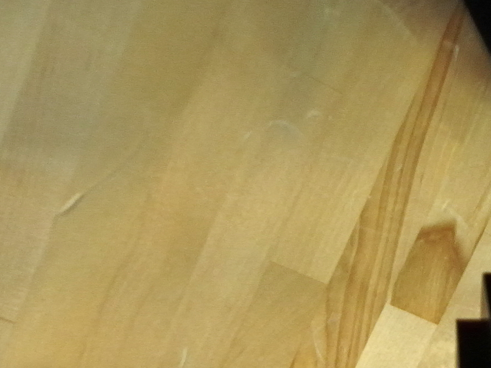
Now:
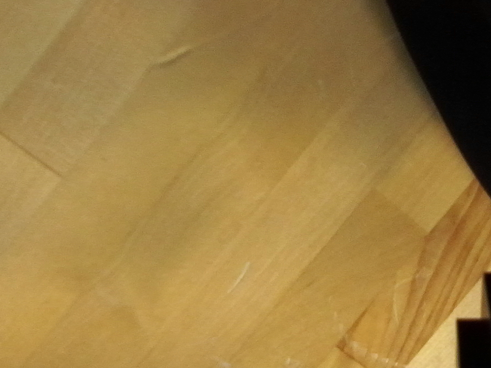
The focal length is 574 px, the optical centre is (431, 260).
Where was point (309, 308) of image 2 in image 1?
out of view
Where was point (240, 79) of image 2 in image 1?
[132, 206]
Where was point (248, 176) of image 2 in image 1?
[163, 281]
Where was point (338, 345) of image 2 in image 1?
out of view
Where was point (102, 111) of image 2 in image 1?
[28, 263]
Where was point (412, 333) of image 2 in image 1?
[339, 367]
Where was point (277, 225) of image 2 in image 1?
[200, 312]
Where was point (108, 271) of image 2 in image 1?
out of view
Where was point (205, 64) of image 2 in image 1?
[99, 202]
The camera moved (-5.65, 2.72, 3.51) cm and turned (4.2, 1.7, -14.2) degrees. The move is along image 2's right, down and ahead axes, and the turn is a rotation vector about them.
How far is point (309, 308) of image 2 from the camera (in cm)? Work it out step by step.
In image 1: out of view, so can't triangulate
Depth ≈ 21.8 cm
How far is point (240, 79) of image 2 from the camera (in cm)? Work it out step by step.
In image 1: (132, 206)
Lens distortion: small
Corrected for the turn = (132, 206) rotated by (-4.2, -1.7, 14.2) degrees = (130, 173)
Shift in x = 130 - 240 = -110 px
Pixels from centre = 130 - 431 = -301 px
Depth = (focal length × move right - pixels from centre × move ahead) / shift = (574 × (-5.65) - (-301) × 3.51) / (-110) = (-3243.1 - (-1056.51)) / (-110) = -2186.59 / (-110) = 19.9 cm
